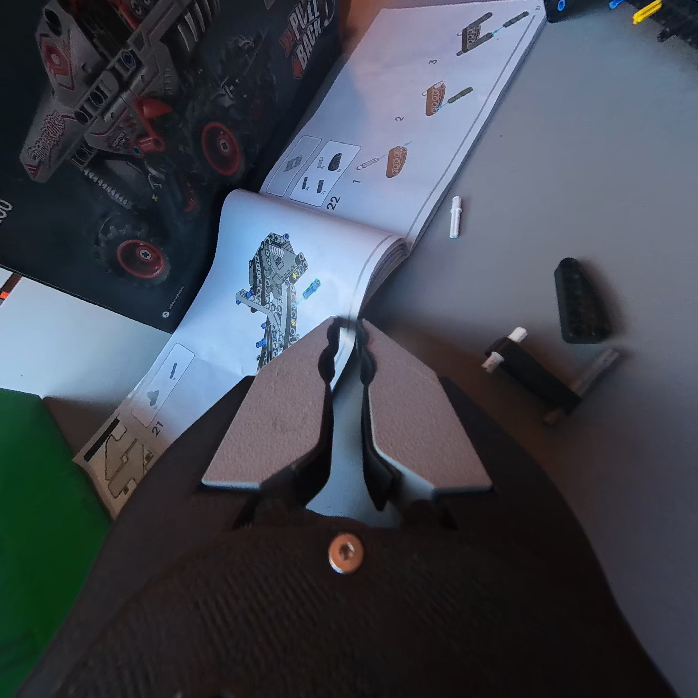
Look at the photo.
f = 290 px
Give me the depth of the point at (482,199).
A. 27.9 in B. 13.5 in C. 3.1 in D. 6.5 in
D.
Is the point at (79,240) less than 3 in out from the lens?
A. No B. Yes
A.
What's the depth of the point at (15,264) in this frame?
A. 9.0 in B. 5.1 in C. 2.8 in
B.
